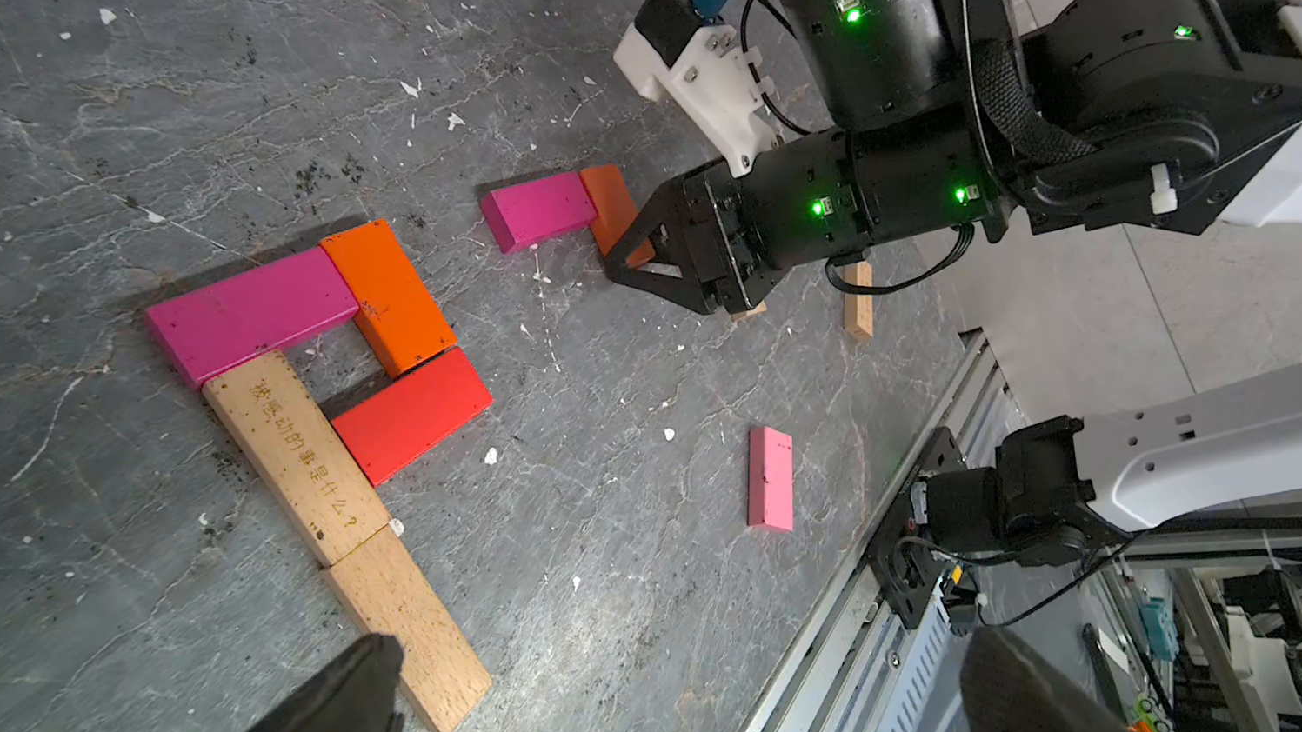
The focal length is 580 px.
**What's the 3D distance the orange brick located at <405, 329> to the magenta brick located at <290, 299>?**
About 42 millimetres apart.

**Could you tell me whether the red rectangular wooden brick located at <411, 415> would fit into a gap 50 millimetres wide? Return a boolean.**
True

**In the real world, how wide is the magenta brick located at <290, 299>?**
Maybe 27 millimetres.

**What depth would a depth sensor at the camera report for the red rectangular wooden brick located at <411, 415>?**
Depth: 238 millimetres.

